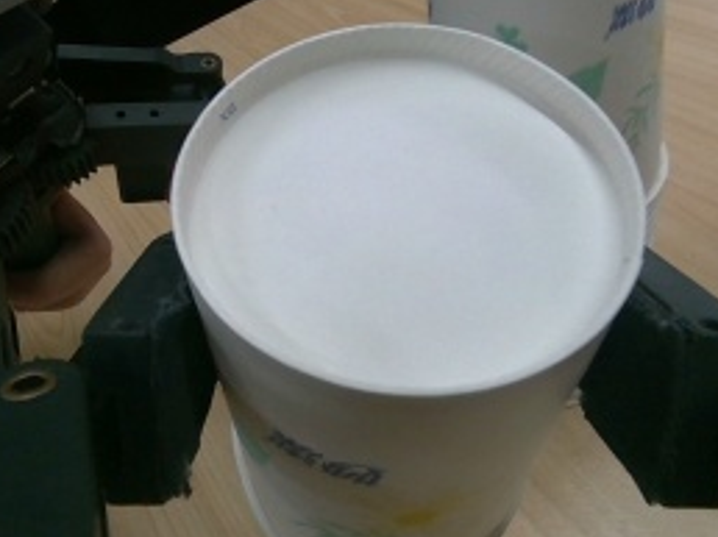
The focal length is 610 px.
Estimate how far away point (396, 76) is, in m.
0.08
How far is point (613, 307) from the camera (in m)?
0.06
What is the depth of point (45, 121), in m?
0.17
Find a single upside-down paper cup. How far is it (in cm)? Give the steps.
Pixel: (402, 301)
Edge pixels: (193, 293), (627, 293)
Apparent size = 627 - 193 = 434 px
Actual size ≈ 4.6 cm
Distance from the camera = focal length · actual size / apparent size = 610 · 4.6 / 434 = 6.5 cm
